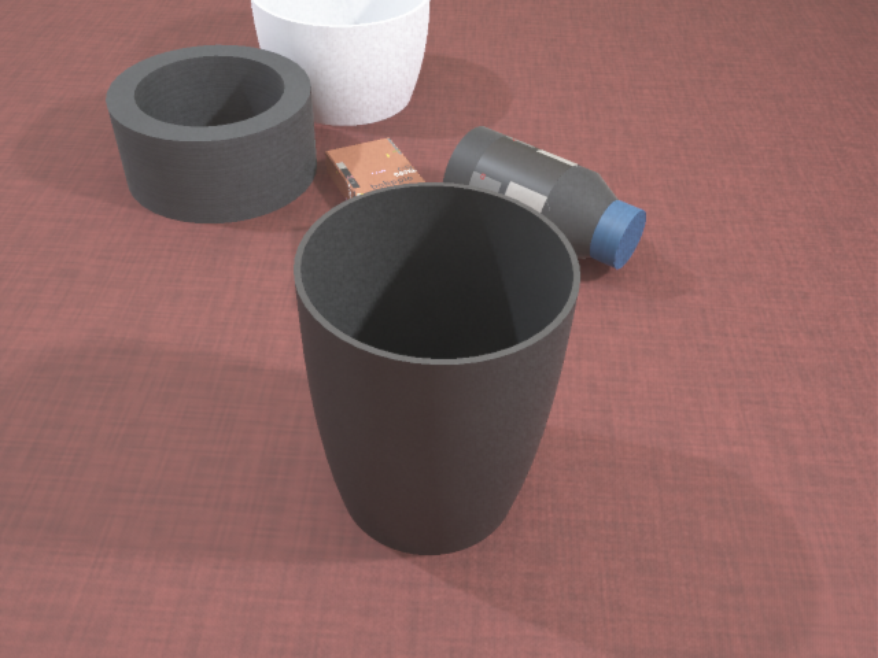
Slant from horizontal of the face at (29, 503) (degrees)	0
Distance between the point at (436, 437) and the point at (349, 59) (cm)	30
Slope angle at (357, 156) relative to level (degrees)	0
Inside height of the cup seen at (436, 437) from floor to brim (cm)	10
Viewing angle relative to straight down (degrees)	47
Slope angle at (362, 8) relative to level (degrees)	82
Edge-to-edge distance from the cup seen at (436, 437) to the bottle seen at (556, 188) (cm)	10
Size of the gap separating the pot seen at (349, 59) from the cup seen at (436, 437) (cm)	21
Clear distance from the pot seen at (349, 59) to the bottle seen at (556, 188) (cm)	9
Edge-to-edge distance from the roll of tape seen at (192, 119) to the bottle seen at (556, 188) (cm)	8
